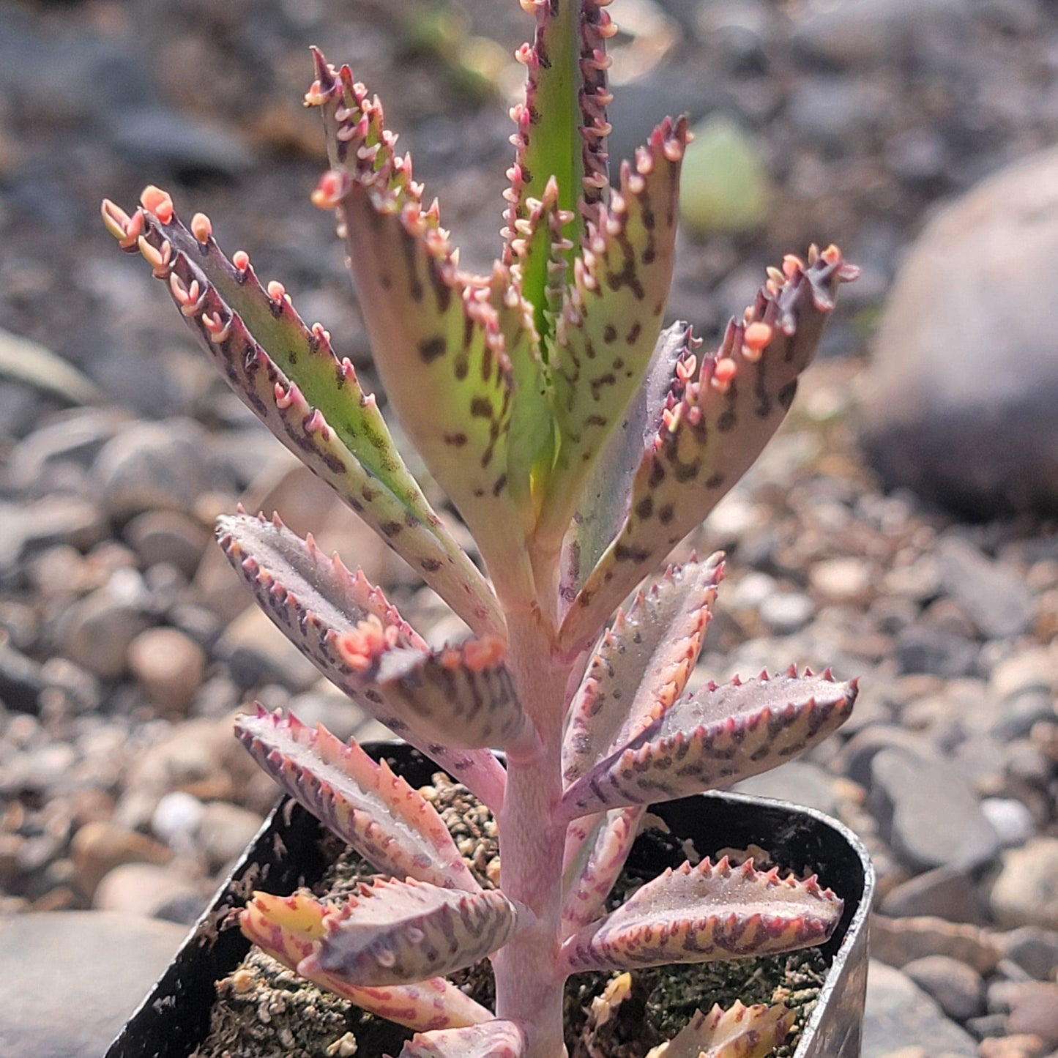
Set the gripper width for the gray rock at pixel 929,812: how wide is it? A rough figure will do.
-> 2 centimetres
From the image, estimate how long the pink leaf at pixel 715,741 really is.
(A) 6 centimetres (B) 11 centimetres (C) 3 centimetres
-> C
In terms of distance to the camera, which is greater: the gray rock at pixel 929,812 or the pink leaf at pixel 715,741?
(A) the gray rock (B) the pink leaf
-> A
